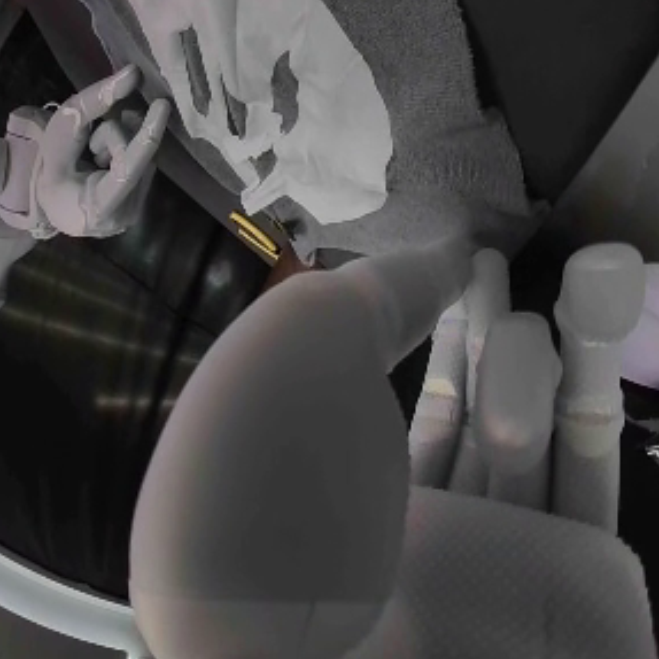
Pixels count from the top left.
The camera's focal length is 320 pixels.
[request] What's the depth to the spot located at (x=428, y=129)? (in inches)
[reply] 3.8
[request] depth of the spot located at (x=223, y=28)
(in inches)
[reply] 4.4
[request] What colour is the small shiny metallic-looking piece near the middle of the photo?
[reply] It is gold.
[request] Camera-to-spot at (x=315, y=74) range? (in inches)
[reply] 4.3
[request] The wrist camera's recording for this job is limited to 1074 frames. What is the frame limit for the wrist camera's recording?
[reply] The limit is 1074 frames.
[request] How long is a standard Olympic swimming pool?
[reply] 50 metres
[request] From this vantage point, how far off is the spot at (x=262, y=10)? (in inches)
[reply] 3.7
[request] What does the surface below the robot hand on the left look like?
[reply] Dark, shiny and reflective
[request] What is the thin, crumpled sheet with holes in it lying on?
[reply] A grey towel-like cloth
